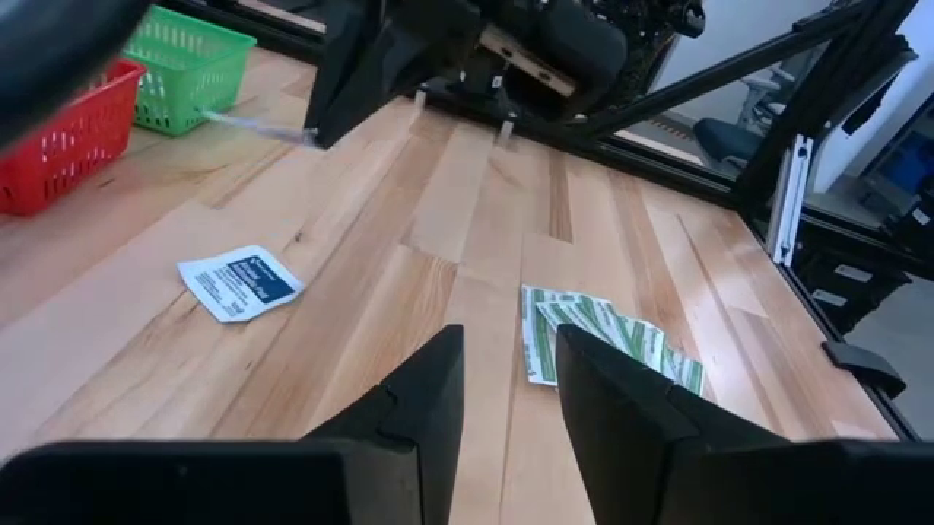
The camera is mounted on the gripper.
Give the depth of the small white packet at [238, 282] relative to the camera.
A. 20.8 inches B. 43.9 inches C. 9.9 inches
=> C
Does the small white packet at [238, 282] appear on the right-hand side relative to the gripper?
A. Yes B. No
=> B
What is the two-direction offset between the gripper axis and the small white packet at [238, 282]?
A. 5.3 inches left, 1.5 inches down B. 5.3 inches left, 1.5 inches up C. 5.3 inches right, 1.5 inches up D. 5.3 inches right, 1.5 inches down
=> A
